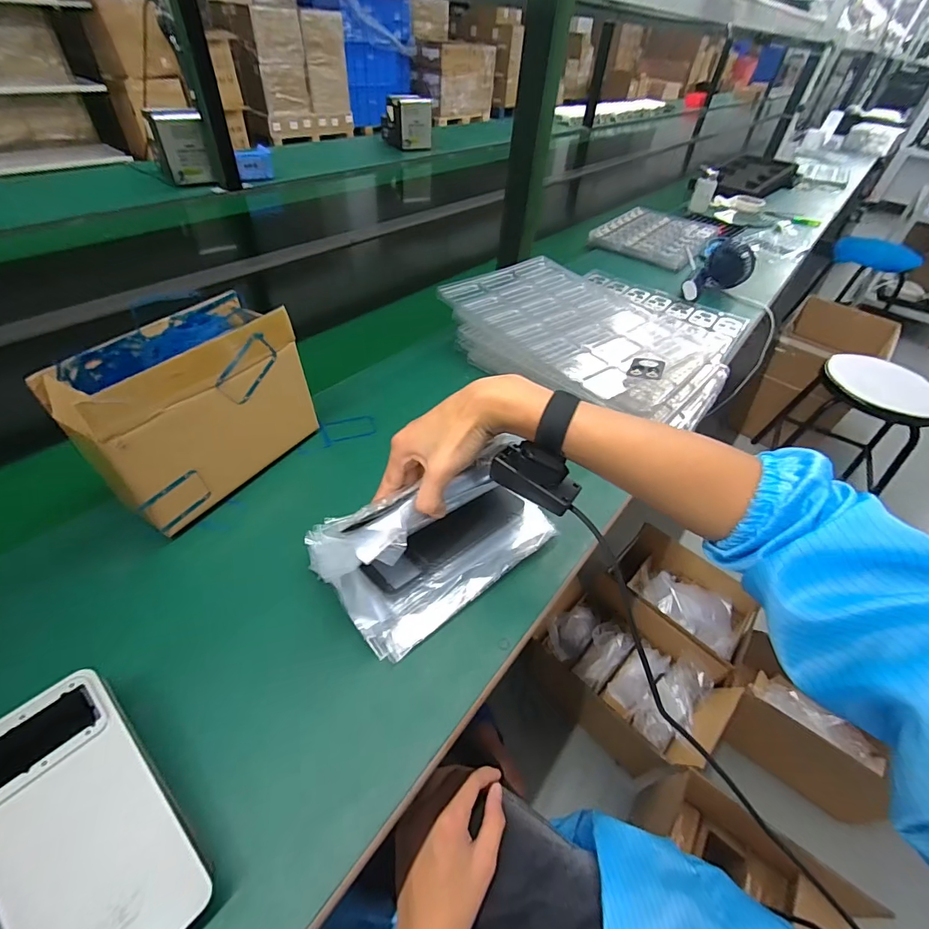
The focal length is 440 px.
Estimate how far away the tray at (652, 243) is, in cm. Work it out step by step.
Endpoints: (595, 227), (700, 254)
True size ≈ 26.6 cm
Size in pixels = √((700 - 595)² + (254 - 227)²) = 108 px
Depth = focal length · true size / size in pixels = 440 · 26.6 / 108 = 108.4 cm
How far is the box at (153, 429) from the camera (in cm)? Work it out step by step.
Endpoints: (84, 459), (285, 309)
True size ≈ 24.4 cm
Size in pixels = √((285 - 84)² + (459 - 309)²) = 251 px
Depth = focal length · true size / size in pixels = 440 · 24.4 / 251 = 42.8 cm
